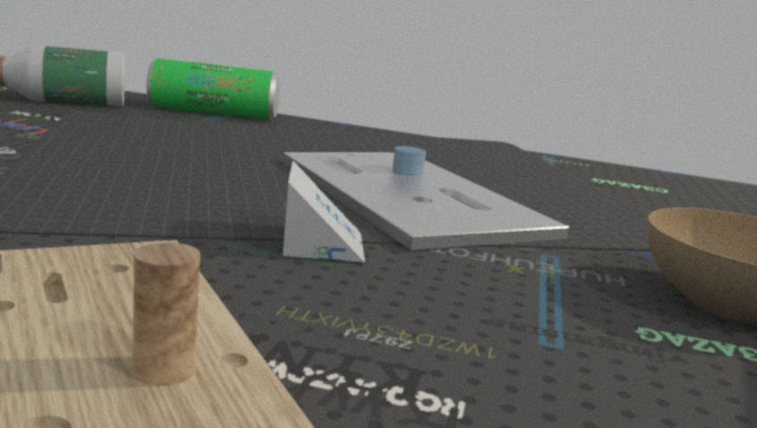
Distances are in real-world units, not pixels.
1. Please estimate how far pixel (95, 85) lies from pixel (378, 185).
36.8 cm.
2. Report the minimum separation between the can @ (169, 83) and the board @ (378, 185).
17.4 cm.
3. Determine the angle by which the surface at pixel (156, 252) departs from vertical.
90 deg.
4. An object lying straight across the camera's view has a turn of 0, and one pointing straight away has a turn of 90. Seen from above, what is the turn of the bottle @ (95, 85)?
17 deg.
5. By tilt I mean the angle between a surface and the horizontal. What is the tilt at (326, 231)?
89 deg.
